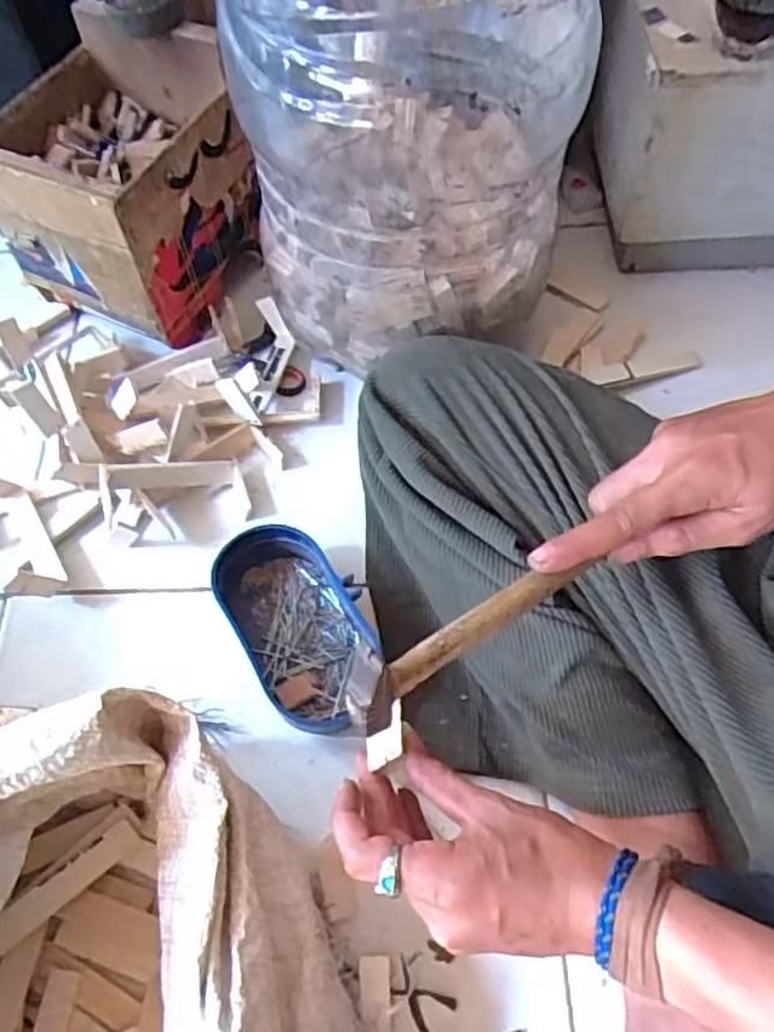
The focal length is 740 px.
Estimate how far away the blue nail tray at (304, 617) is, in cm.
53.2
